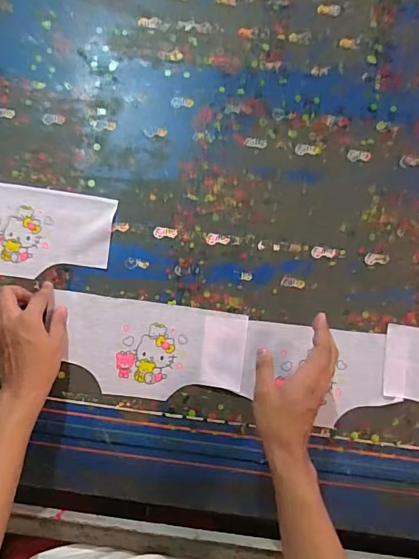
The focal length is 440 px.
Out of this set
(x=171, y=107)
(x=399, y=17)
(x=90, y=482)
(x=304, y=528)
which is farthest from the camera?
(x=399, y=17)

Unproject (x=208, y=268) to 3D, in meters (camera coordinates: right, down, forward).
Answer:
(-0.006, -0.011, 0.651)

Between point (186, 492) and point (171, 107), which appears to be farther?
point (171, 107)

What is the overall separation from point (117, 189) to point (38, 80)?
0.219 m

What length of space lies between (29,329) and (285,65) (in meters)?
0.560

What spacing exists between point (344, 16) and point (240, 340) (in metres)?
0.536

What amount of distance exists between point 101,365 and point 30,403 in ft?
0.410

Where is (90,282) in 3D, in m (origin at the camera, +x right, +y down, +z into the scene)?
(-0.173, 0.007, 0.618)

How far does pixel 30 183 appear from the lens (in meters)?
0.655

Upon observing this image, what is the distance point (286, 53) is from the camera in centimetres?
76.4

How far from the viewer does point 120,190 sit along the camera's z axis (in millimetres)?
662

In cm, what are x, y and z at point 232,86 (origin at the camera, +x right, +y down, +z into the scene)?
(2.7, -28.5, 74.0)

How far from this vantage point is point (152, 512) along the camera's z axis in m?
0.667

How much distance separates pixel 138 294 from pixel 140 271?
0.114 feet

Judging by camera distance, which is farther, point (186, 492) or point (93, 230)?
point (93, 230)

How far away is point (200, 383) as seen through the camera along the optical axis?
59.9cm

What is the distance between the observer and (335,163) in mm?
723

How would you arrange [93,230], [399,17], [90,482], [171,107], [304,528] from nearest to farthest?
1. [304,528]
2. [90,482]
3. [93,230]
4. [171,107]
5. [399,17]

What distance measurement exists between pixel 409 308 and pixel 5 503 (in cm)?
59.3

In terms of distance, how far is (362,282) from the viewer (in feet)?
2.213

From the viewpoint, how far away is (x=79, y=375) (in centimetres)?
57.6

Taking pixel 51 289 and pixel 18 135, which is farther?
pixel 18 135

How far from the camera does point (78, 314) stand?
0.596 m
